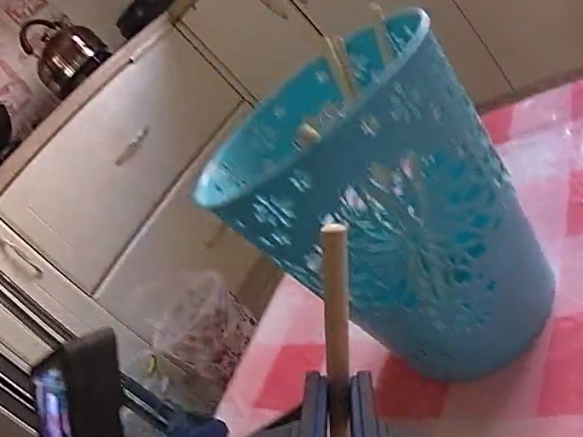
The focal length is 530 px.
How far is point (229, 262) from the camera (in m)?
1.44
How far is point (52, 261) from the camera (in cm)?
110.2
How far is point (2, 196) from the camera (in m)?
1.02
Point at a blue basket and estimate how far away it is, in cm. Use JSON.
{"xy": [450, 277], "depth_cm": 21.8}
